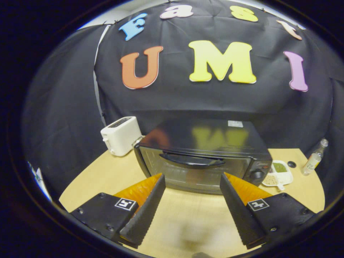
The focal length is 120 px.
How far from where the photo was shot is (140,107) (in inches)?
27.79

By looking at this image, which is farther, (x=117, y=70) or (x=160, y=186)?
(x=117, y=70)

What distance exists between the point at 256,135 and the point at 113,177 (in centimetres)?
57.0

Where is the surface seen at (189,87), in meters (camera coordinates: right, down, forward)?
(0.084, -0.252, 0.571)

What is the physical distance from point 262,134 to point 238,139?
429mm

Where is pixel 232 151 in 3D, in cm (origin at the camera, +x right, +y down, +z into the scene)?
(12.4, 5.5, 21.4)

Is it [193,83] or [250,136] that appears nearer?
[250,136]

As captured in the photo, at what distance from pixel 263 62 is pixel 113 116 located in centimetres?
108.0

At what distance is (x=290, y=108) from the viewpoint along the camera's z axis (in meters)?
0.376

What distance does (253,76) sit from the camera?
0.422m

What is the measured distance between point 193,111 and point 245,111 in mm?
287

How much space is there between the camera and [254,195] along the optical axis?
2.73 inches

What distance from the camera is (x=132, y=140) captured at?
61.4 centimetres

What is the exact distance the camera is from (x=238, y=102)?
50.4cm

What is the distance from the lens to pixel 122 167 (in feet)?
1.558

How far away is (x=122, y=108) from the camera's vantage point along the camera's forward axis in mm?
755

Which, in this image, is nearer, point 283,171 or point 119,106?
point 283,171
